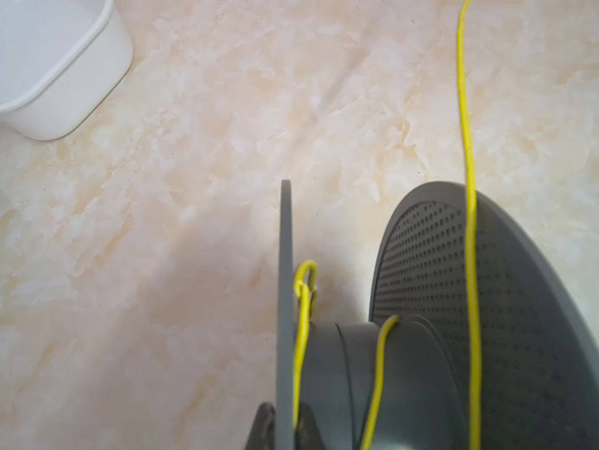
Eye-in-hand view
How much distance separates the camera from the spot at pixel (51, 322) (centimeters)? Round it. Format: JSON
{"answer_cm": 27}
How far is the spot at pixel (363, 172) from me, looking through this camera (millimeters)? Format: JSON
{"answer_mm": 300}
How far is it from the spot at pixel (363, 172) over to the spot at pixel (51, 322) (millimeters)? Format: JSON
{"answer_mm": 293}
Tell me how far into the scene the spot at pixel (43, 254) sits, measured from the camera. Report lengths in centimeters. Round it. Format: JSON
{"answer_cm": 29}
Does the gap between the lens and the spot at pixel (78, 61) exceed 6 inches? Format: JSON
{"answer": true}
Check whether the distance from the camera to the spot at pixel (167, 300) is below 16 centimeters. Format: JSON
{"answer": false}
